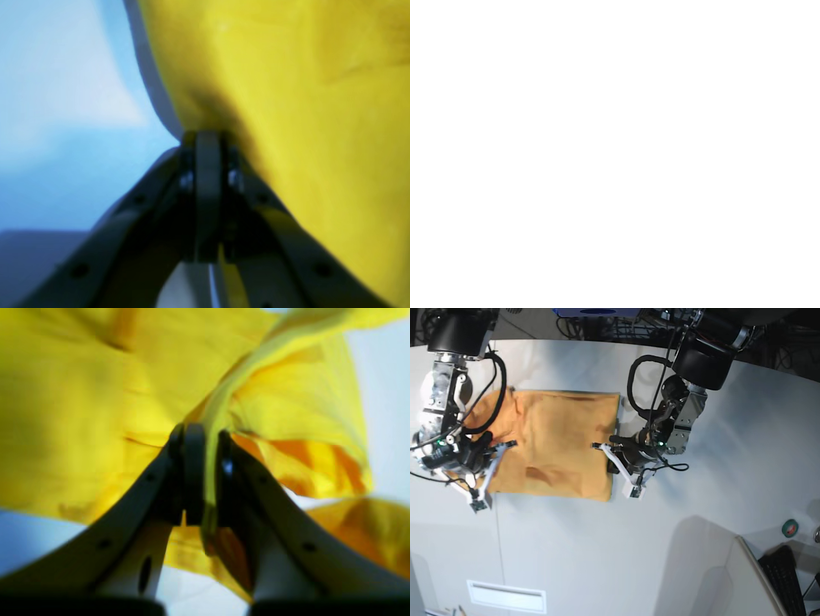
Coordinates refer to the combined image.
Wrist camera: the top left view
Report the depth value at the surface at (120, 38). Report lengths in inches.
=> approx. 4.8 inches
I want to know how far the surface at (184, 297) is from the surface at (181, 173). Report lengths in inches.
=> approx. 2.2 inches
camera-to-surface at (139, 23) minus camera-to-surface at (181, 173)? Report lengths in inches.
=> approx. 1.1 inches
i need the depth for the surface at (64, 57)
Report lengths in inches.
=> approx. 4.6 inches
How far into the scene is the surface at (6, 125), counting from the camera? Report lengths in inches.
=> approx. 4.3 inches
Tell me the distance from the camera to the surface at (184, 297). Report lengths in inches.
=> approx. 4.7 inches
